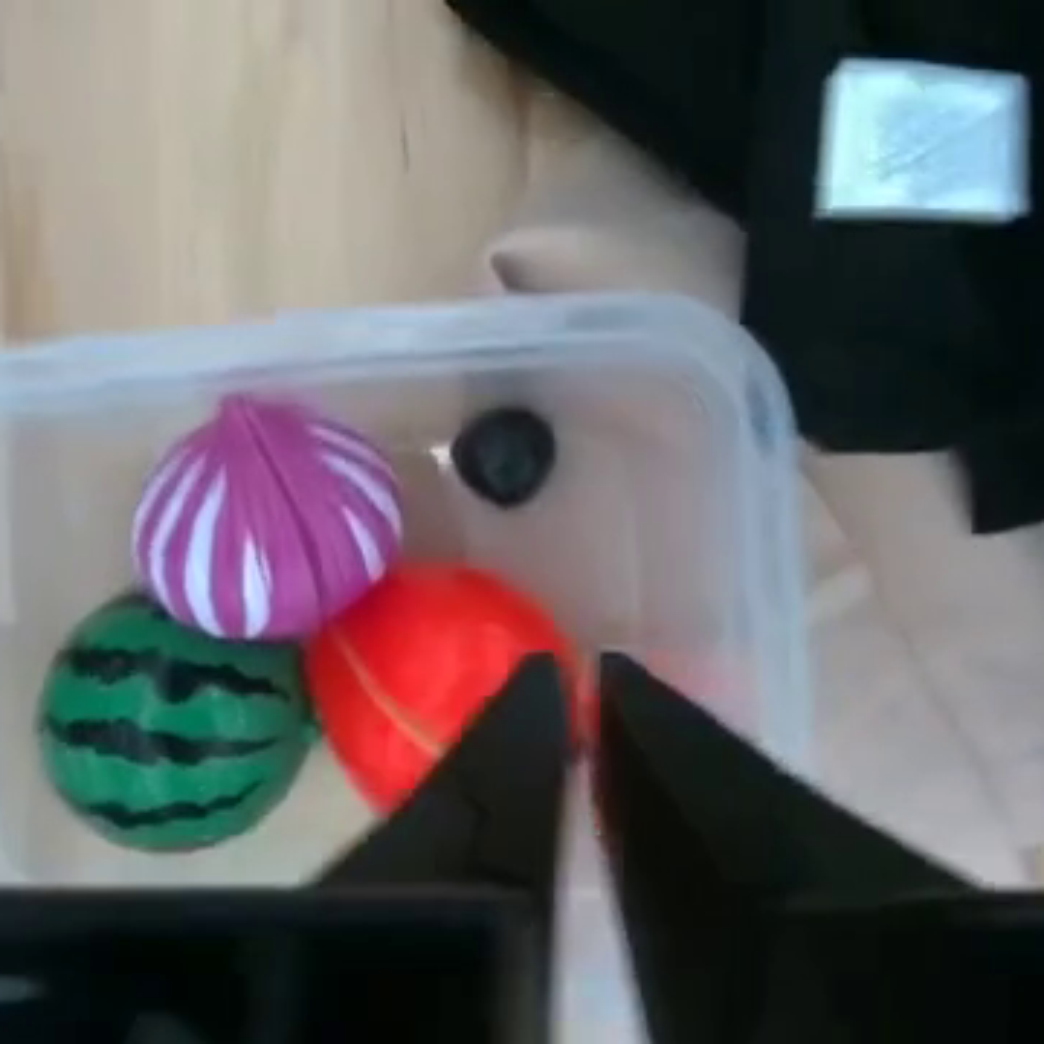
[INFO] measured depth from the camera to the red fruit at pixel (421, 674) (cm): 19
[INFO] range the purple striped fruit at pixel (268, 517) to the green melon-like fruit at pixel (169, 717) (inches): 2
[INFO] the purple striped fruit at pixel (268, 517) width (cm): 5
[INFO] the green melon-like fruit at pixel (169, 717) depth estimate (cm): 18
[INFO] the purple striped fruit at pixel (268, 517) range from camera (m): 0.17
